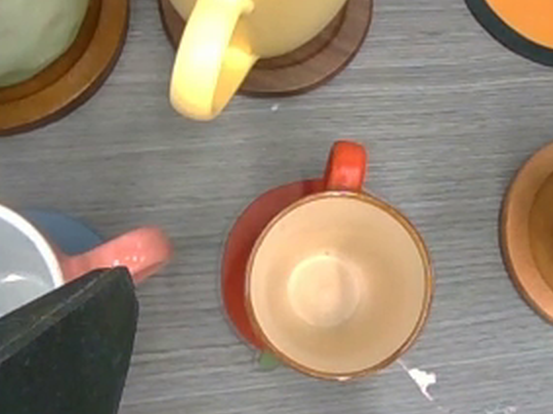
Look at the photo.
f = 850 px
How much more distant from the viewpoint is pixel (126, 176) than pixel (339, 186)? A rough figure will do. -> Just about 51 mm.
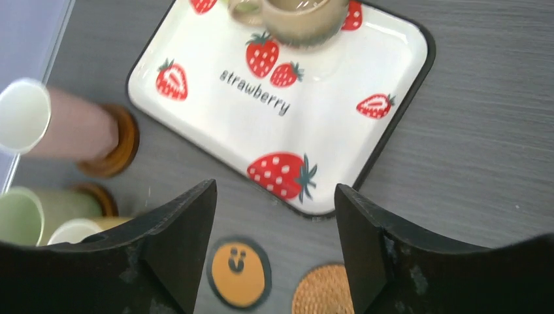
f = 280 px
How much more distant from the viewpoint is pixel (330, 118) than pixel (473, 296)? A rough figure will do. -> Just about 300 mm.
